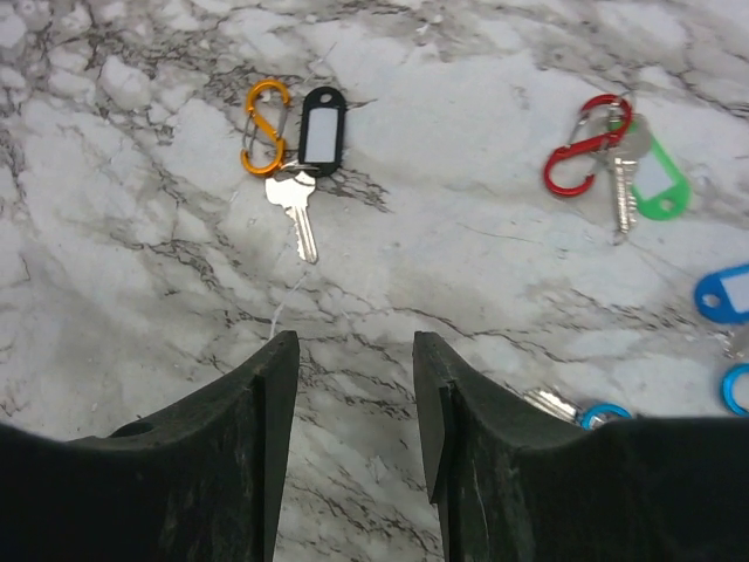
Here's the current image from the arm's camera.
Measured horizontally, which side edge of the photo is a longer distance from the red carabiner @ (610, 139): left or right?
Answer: left
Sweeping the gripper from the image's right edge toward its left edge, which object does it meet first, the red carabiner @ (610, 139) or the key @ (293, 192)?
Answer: the red carabiner
